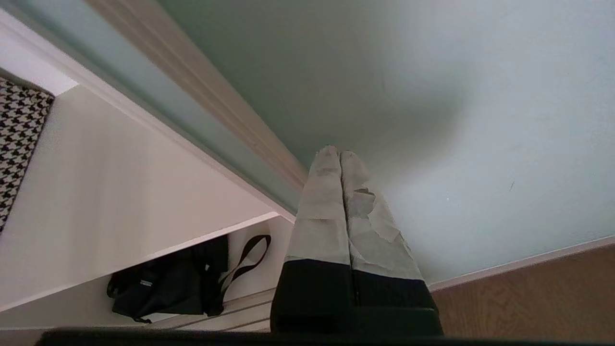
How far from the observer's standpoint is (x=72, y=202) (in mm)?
575

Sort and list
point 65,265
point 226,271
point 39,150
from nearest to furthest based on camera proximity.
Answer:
1. point 65,265
2. point 39,150
3. point 226,271

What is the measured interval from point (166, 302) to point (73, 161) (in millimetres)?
471

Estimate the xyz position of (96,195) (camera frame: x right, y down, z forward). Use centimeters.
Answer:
(-38.8, 4.0, 55.9)

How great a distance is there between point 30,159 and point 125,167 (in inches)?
11.93

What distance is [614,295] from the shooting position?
691mm

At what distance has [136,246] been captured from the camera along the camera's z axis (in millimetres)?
480

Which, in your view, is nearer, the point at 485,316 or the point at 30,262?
the point at 30,262

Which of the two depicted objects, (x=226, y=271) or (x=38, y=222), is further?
(x=226, y=271)

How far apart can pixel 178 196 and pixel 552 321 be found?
86.2 centimetres

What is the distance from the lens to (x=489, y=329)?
73.7cm

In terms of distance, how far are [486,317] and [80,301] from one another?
3.413ft

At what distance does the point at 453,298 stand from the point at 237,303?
594mm

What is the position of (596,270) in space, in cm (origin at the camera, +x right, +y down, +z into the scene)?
(68.5, 23.1, 72.0)

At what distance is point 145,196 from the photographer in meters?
0.515

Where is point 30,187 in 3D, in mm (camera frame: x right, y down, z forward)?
(-585, 30, 642)

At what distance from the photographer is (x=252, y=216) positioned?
43.0cm

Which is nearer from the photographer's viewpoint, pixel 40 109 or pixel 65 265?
pixel 65 265

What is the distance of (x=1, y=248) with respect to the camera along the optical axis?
1.946ft

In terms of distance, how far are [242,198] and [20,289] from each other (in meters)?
0.447

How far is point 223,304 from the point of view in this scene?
0.899m

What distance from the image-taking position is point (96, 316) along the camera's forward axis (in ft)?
2.717

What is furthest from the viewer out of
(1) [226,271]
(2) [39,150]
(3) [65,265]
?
(1) [226,271]
